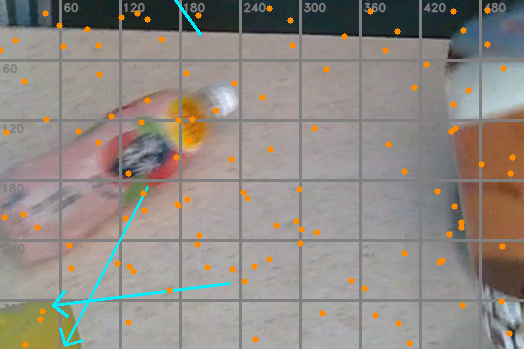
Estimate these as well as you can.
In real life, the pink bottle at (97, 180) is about 0.203 metres long.
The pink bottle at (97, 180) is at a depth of 0.425 metres.
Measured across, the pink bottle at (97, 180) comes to 0.062 metres.
